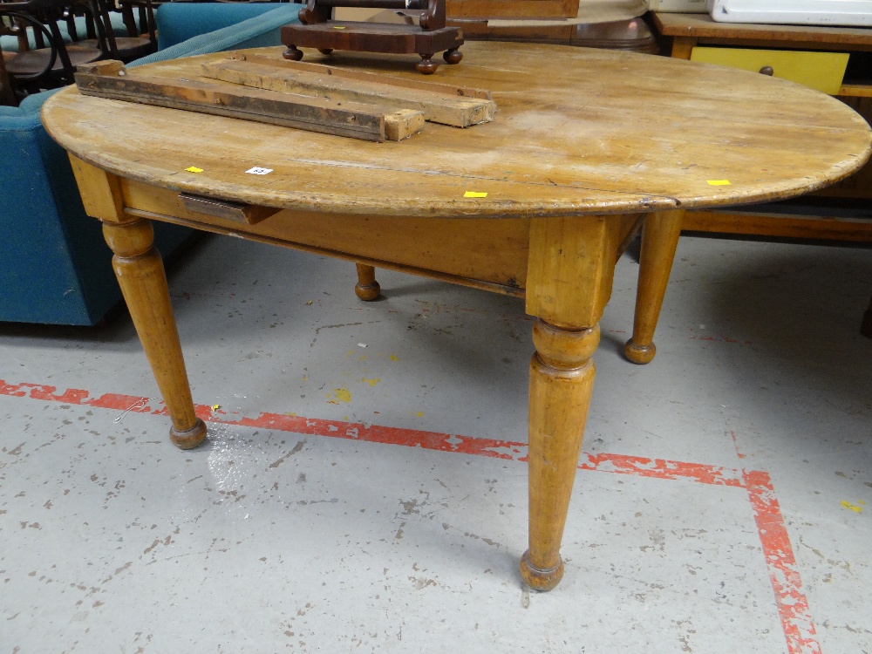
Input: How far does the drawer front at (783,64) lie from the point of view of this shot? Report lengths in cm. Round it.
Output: I'd say 289 centimetres.
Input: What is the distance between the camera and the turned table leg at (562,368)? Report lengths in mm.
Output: About 1683 millimetres from the camera.
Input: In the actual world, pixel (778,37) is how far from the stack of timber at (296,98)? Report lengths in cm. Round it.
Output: I'd say 166 centimetres.
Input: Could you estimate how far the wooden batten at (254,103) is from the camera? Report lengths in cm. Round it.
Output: Roughly 187 centimetres.
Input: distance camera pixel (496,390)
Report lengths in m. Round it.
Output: Estimated at 2.60 metres.
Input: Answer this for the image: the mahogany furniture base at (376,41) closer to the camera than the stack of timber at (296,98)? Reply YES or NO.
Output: NO
